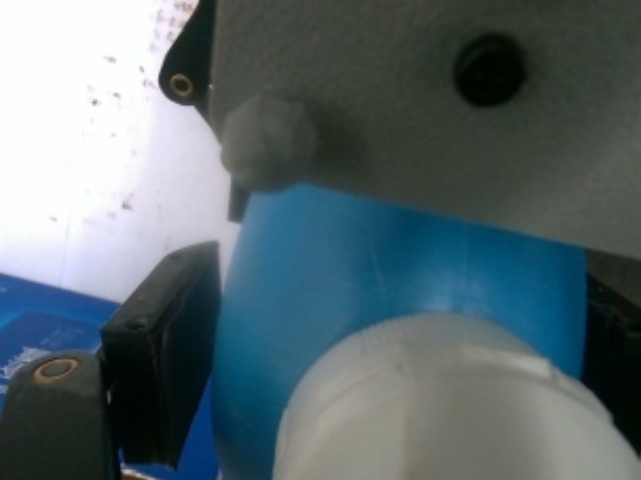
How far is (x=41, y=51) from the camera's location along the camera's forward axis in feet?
1.04

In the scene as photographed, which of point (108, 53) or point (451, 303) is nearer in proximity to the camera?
point (451, 303)

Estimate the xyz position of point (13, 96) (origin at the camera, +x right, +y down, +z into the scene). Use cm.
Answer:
(-22.0, -10.3, 32.4)

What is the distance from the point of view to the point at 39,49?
316 mm

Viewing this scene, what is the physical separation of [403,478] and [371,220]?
0.121 feet

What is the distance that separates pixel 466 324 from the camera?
6.6cm

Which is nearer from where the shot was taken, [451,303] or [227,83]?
[227,83]

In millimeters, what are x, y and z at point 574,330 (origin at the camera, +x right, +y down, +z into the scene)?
(43, 16, 79)

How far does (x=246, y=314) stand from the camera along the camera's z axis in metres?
0.08

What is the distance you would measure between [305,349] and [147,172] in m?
0.30

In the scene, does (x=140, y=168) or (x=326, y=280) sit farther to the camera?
(x=140, y=168)

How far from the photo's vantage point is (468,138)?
46mm

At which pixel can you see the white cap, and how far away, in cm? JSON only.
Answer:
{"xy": [455, 411], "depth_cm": 5.3}

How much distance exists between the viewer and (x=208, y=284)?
93mm

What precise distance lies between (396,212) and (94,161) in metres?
0.32

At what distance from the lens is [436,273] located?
0.07 meters

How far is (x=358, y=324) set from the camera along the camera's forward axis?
0.07 meters

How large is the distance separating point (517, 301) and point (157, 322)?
0.190 feet
